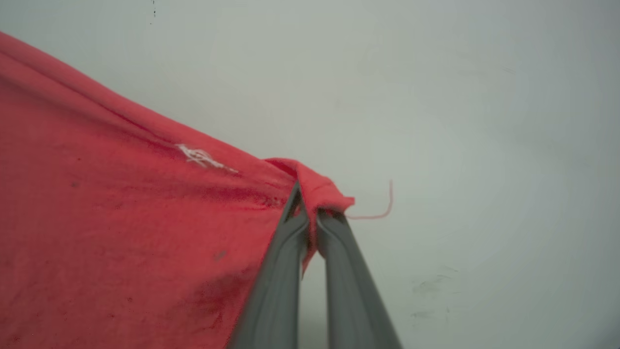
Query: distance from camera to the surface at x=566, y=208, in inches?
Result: 16.9 inches
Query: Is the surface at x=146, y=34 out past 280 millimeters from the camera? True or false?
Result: true
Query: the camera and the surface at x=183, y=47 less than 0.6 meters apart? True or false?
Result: true
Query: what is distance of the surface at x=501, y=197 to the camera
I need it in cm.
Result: 43.4 centimeters
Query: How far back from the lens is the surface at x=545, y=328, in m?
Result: 0.530 meters
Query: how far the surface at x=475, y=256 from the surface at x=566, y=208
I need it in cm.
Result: 18.6 centimeters
